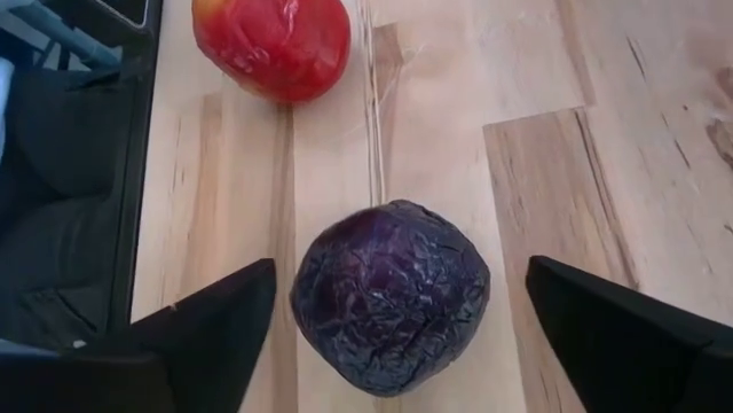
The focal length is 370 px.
If objects are stored in an array ordered by image column, with index 0 at the left, which gets the last index: the wrinkled dark purple fruit located at 389,295 or the red apple?
Answer: the wrinkled dark purple fruit
Scanning the image left to right, which of the wrinkled dark purple fruit located at 389,295 or the red apple would the arm reach last?
Answer: the wrinkled dark purple fruit
Treating the image as a 2D array with row 0 at the bottom, is the red apple in a lower-numbered row than the wrinkled dark purple fruit located at 389,295?
Answer: no
